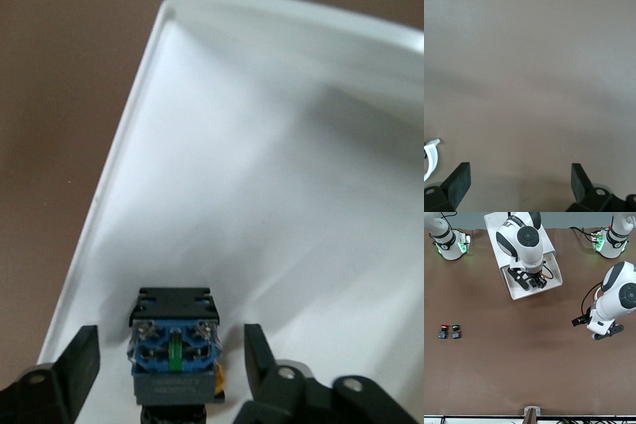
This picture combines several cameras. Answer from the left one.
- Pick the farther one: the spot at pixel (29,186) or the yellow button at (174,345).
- The spot at pixel (29,186).
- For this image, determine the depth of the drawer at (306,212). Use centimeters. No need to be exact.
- Around 16 centimeters.
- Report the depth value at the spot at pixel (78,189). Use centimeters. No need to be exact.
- Around 36 centimeters.
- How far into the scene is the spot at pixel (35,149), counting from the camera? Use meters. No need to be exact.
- Around 0.34 meters.
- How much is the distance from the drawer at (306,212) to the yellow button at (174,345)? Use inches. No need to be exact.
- Around 3 inches.
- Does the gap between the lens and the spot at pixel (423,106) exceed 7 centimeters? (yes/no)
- Yes.
